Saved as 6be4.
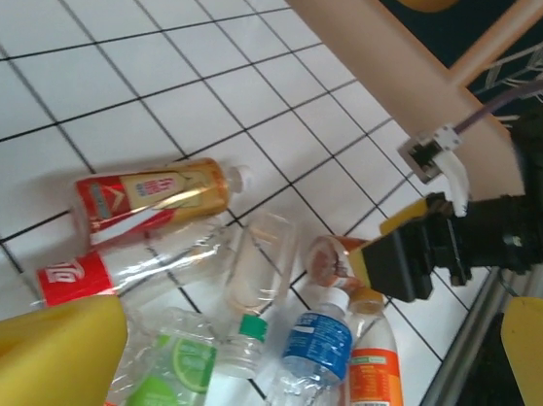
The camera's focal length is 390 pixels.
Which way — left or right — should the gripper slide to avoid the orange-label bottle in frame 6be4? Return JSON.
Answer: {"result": "left"}
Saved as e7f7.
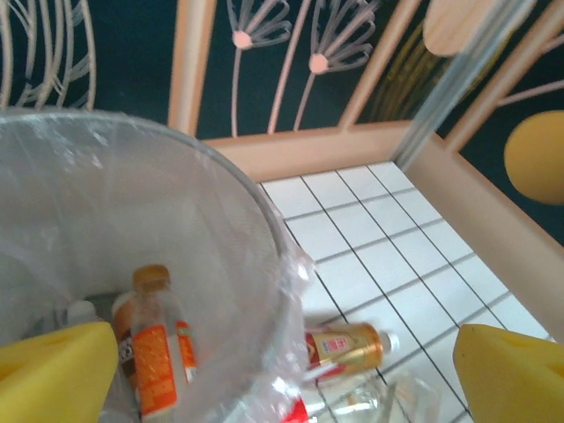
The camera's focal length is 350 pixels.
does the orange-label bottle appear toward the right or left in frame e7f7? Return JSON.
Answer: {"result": "left"}
